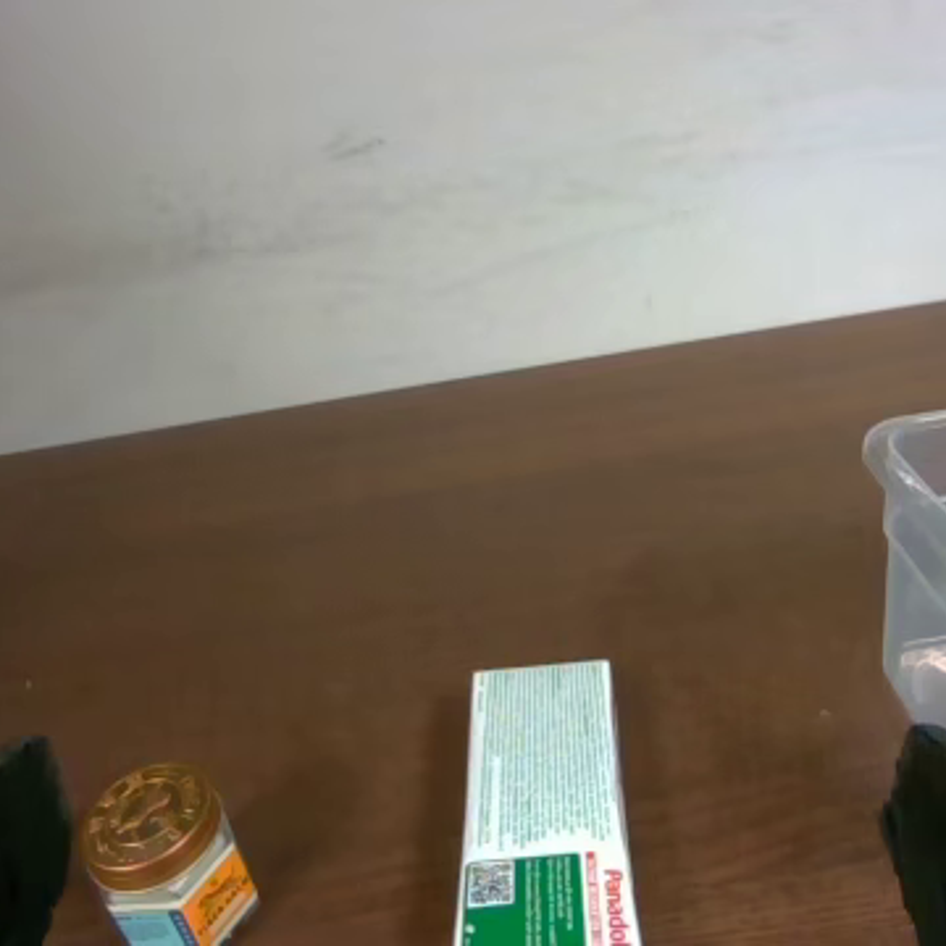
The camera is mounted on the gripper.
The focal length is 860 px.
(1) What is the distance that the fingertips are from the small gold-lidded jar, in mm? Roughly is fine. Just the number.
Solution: 184
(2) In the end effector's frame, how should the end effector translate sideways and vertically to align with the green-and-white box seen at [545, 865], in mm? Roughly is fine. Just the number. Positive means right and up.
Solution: (17, -135)
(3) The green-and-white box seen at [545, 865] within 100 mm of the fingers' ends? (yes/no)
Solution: no
